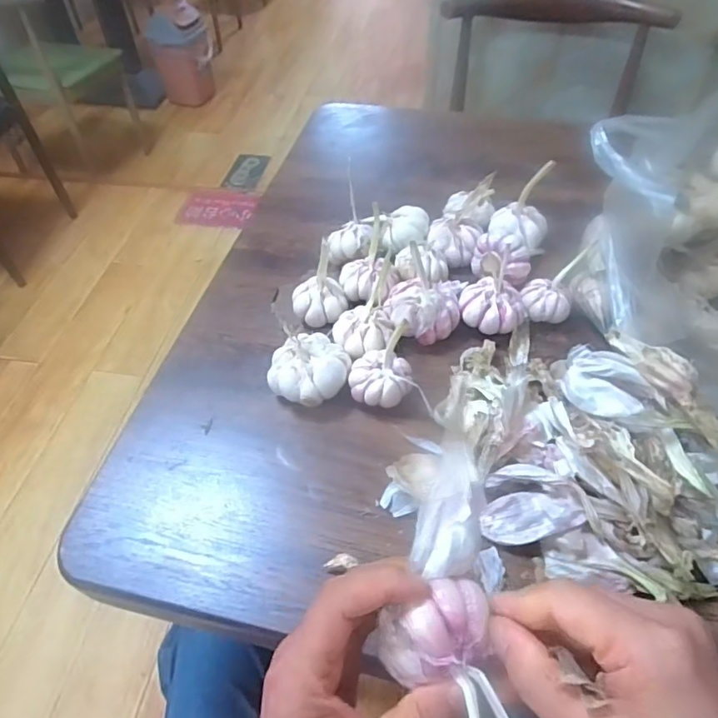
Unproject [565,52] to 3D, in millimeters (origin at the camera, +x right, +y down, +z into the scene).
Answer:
(472, -698, 1208)

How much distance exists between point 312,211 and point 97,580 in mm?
430

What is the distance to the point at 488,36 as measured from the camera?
1.210 meters

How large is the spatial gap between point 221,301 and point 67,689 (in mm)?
856

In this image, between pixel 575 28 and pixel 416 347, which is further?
pixel 575 28

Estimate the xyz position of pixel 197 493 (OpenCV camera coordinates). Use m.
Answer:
(-0.119, 0.099, 0.390)

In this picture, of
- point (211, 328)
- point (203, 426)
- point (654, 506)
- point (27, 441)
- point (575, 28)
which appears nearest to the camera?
point (654, 506)

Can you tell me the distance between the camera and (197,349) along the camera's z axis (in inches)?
18.80

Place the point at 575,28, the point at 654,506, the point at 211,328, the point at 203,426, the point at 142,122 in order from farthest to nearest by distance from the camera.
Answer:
1. the point at 142,122
2. the point at 575,28
3. the point at 211,328
4. the point at 203,426
5. the point at 654,506

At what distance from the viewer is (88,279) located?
165.8 centimetres

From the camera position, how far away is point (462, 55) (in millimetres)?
1164

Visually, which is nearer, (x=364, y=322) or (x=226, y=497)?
(x=226, y=497)

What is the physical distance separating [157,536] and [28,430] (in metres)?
1.137

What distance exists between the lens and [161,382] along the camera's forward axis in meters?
0.460

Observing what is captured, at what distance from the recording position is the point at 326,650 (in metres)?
0.218

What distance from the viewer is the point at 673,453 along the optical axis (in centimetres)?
34.3

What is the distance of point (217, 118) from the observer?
2.597m

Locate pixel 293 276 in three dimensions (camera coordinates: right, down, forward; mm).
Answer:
(-66, -83, 537)

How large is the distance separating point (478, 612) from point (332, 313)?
0.293 meters

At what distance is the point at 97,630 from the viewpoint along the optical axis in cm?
97.6

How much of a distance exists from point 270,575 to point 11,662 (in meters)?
0.922

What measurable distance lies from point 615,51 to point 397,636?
1.346 metres
